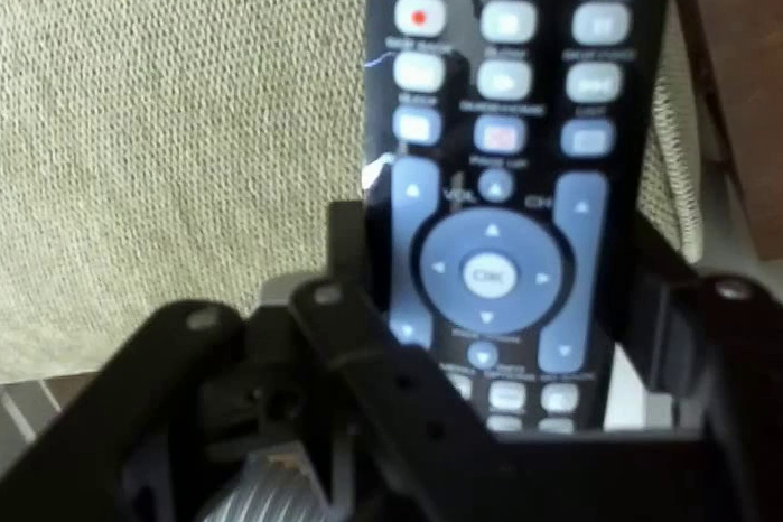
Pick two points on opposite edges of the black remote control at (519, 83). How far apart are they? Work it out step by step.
Actual size ≈ 4.7 cm
Edge pixels: (365, 81), (652, 85)
Size in pixels = sqrt((652 - 365)^2 + (85 - 81)^2) = 287 px
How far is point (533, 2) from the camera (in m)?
0.13
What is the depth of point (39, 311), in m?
0.38
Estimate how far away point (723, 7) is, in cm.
37.8
